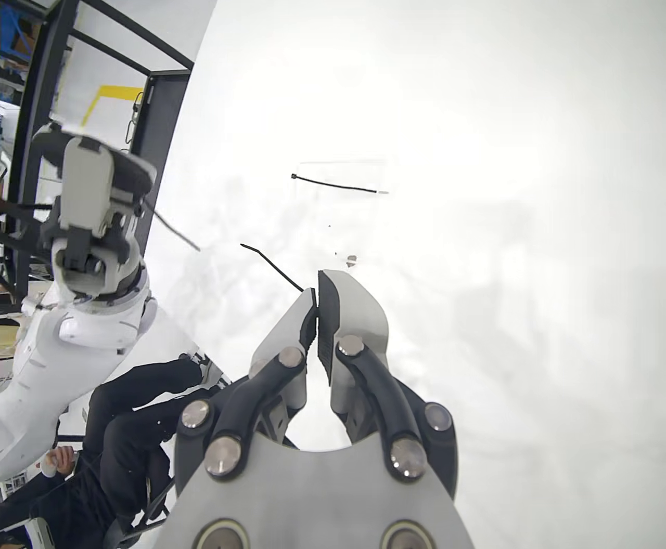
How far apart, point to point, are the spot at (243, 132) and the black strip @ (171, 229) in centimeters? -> Best guess: 21.7 cm.
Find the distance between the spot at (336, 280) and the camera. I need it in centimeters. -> Somewhere near 10.5 cm.
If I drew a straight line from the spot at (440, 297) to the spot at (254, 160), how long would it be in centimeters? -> Straight line: 30.0 cm.
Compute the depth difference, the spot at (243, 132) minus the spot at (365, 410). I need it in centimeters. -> 28.5 cm farther.
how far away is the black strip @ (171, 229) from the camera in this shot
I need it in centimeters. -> It's roughly 44.2 cm from the lens.
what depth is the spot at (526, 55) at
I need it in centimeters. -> The camera is 19.5 cm from the spot at (526, 55).
